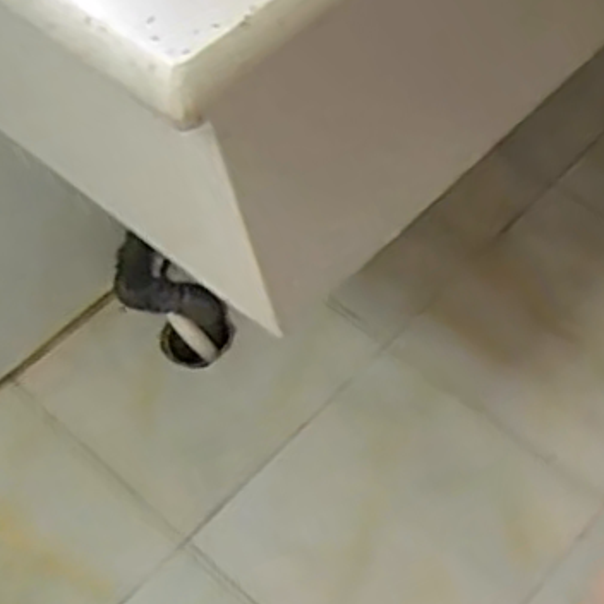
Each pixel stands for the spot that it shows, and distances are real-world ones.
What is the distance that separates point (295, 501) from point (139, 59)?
2.588ft

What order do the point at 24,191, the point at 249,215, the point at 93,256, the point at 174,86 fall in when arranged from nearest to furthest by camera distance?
the point at 174,86 < the point at 249,215 < the point at 24,191 < the point at 93,256

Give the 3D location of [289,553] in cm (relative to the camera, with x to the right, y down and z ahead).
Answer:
(-1.1, 24.6, 106.8)

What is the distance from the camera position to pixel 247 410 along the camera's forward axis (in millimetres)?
1159

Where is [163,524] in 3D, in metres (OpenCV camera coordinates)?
(-0.132, 0.218, 1.089)

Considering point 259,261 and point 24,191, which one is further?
point 24,191

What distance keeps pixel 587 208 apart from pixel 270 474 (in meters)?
0.500

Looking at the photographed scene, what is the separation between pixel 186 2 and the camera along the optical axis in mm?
372

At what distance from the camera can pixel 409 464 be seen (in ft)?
3.643

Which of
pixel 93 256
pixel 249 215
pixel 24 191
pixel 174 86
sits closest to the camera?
pixel 174 86

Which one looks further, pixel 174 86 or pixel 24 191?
pixel 24 191

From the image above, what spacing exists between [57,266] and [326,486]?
1.162 ft

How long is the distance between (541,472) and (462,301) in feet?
0.713

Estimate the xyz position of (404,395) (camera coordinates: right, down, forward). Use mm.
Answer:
(110, 100, 1149)

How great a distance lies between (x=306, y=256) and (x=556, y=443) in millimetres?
661

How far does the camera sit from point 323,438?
44.62 inches

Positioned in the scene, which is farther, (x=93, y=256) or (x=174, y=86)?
(x=93, y=256)

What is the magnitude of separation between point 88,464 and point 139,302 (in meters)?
0.185

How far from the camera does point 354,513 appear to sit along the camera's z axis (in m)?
1.087

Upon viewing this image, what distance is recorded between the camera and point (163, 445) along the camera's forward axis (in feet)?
3.725

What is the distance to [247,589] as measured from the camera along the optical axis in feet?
3.434

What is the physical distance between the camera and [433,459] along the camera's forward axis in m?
1.109

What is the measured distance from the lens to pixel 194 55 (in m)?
0.360
